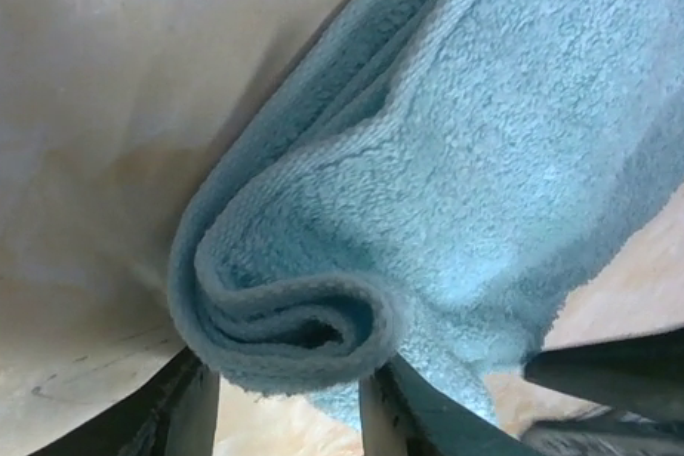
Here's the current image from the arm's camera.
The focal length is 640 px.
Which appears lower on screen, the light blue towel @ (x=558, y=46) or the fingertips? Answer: The fingertips.
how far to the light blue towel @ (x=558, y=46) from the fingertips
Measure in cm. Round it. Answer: 9 cm.
